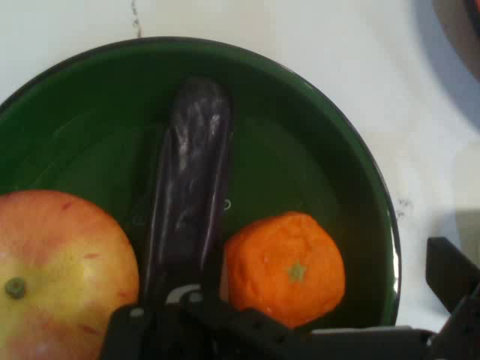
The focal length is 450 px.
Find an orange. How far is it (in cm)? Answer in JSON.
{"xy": [285, 268], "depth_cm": 19.8}
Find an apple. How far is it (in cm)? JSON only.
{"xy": [60, 270], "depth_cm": 16.7}
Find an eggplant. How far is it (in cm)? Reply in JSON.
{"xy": [187, 187], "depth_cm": 21.5}
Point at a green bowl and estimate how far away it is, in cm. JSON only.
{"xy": [315, 150], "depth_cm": 25.1}
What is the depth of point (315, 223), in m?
0.21
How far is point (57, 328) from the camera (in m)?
0.16
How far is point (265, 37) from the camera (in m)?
0.28
